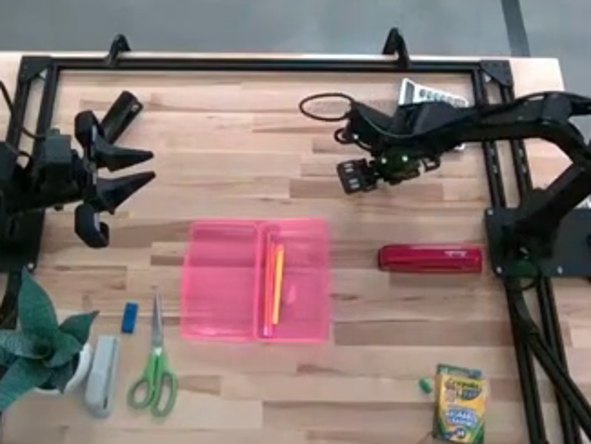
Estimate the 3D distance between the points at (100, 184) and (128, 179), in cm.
3.6
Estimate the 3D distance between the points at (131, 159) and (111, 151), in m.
0.029
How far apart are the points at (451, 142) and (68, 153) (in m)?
0.521
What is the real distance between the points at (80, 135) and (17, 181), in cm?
10.9
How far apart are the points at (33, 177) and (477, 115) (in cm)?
59.7
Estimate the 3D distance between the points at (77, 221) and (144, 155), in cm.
12.9
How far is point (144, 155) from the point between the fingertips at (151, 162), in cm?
1.6
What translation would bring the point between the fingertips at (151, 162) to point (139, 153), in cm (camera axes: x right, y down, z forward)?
-1.7, -1.2, 0.2
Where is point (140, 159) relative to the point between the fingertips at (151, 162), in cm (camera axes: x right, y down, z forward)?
-1.7, -0.5, 1.3
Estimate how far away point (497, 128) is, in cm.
75.3
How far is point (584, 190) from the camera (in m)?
0.782
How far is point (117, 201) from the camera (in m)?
0.779
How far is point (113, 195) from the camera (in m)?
0.775
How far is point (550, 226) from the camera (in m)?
0.885
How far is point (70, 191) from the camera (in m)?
0.759
